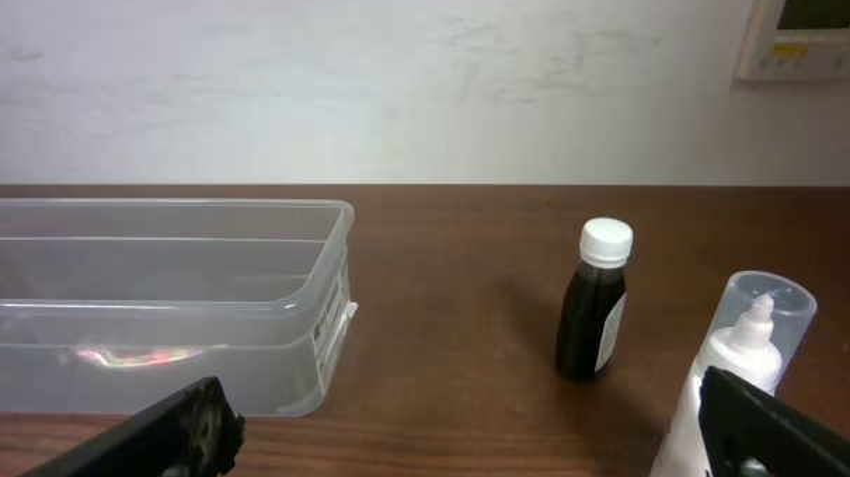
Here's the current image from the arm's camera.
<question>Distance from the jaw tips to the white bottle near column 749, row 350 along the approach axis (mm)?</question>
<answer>about 67 mm</answer>
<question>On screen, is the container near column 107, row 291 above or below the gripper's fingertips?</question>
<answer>above</answer>
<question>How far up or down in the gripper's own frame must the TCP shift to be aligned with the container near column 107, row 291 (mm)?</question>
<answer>136 mm down</answer>
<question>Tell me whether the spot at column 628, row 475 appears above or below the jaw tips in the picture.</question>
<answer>below</answer>
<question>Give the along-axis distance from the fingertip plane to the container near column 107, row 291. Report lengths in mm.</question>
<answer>about 263 mm</answer>
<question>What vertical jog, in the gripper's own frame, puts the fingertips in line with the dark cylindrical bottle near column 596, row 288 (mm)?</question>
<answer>78 mm down</answer>
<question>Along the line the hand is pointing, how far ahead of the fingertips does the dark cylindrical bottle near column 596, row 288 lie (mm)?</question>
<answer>about 175 mm</answer>
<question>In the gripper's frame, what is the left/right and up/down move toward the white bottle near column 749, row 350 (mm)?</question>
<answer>115 mm right; 40 mm down</answer>
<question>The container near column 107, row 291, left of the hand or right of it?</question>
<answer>left</answer>
